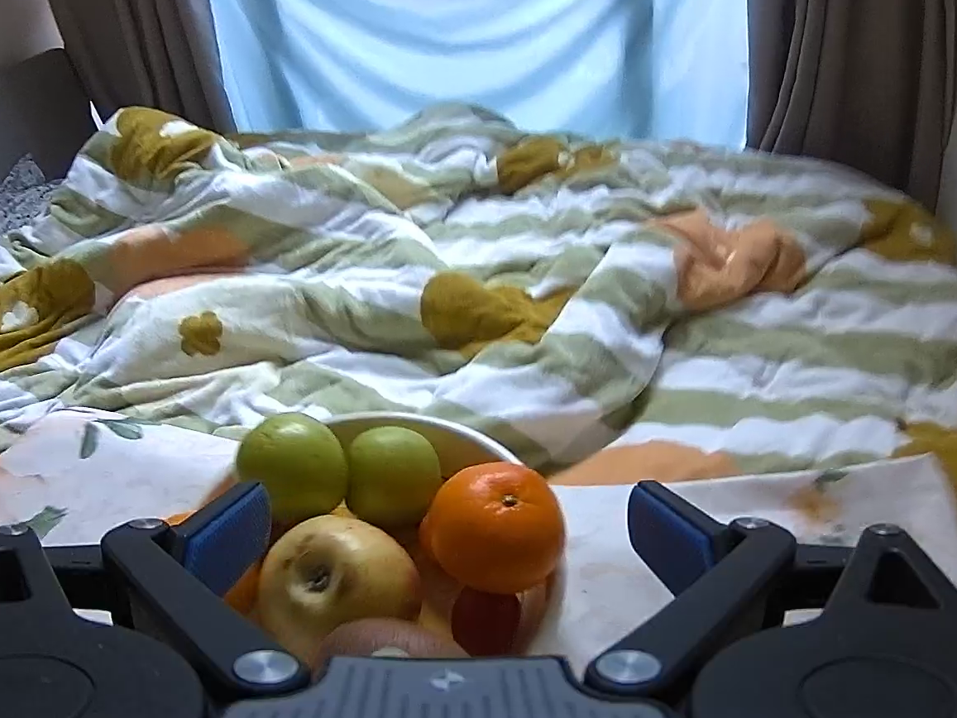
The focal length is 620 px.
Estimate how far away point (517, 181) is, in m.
1.023
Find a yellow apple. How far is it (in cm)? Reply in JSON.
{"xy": [332, 571], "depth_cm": 23.1}
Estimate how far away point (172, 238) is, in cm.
87.5
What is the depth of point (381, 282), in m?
0.761
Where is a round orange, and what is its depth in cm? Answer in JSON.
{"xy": [493, 526], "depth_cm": 23.4}
